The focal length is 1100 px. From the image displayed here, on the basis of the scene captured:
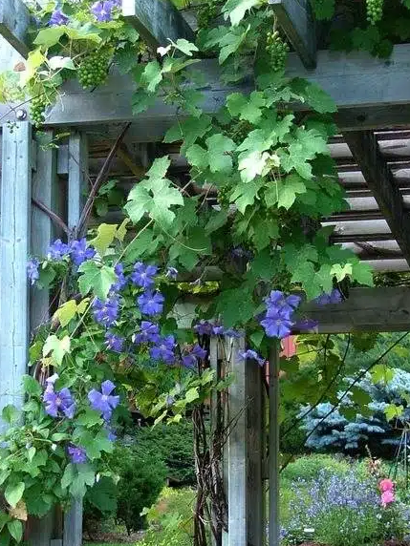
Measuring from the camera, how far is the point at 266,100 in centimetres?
310

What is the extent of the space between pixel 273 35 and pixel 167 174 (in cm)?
162

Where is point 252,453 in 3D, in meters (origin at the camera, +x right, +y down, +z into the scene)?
(0.21, 0.80, 4.88)

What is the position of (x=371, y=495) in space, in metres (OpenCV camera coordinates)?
(1.41, 1.89, 9.35)

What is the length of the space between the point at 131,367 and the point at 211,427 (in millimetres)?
1331

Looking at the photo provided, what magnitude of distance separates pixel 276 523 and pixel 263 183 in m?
2.31

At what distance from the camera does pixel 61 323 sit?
3162mm

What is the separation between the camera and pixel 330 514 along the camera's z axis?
904cm

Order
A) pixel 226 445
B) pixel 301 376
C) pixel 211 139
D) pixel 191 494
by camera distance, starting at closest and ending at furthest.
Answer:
pixel 211 139
pixel 226 445
pixel 301 376
pixel 191 494

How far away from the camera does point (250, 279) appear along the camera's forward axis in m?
3.27

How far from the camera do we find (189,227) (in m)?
3.30

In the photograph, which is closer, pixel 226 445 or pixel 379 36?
pixel 379 36

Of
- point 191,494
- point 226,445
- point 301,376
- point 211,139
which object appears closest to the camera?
point 211,139

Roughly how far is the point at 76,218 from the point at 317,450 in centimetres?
903

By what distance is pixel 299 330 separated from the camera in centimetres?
567

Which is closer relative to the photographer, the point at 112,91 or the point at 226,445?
the point at 112,91

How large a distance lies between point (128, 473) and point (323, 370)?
121 inches

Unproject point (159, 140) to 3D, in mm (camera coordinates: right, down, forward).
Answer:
(-149, -430, 3597)

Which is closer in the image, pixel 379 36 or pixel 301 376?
pixel 379 36

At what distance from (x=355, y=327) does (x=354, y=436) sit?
230 inches

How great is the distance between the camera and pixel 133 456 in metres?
9.08

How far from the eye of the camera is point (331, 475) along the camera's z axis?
10.3 m

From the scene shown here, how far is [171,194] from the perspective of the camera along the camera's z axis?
308cm
